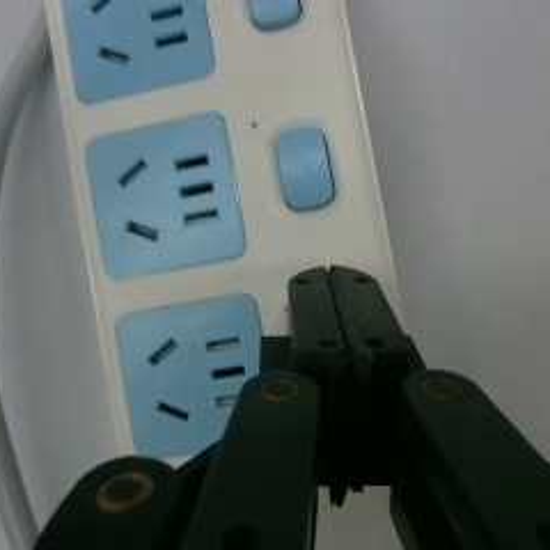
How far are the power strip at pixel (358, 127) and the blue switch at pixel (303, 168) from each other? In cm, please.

Around 1.5 cm.

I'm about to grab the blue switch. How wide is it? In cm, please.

Around 1.2 cm.

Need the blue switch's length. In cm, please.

Around 1.8 cm.

